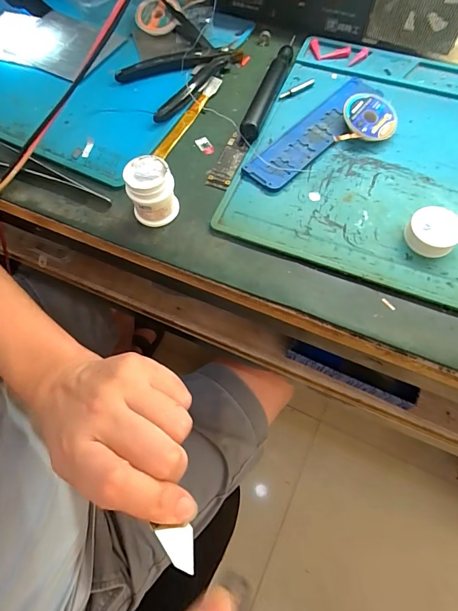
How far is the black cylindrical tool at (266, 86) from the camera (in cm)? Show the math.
Edge pixels: (294, 37), (243, 141)
True size across the line of sight: about 10.2 cm
Size in the image = sqrt((294 - 243)^2 + (141 - 37)^2) = 116 px
Focal length: about 360 px
Distance = focal length * true size / size in the image = 360 * 10.2 / 116 = 31.7 cm
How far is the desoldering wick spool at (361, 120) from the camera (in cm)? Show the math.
Edge pixels: (343, 117), (397, 117)
True size across the line of sight: about 4.4 cm
Size in the image = 397 - 343 = 54 px
Distance = focal length * true size / size in the image = 360 * 4.4 / 54 = 29.3 cm
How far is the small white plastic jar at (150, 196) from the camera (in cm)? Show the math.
Edge pixels: (142, 156), (160, 227)
True size across the line of sight: about 5.4 cm
Size in the image = sqrt((160 - 142)^2 + (227 - 156)^2) = 73 px
Distance = focal length * true size / size in the image = 360 * 5.4 / 73 = 26.6 cm
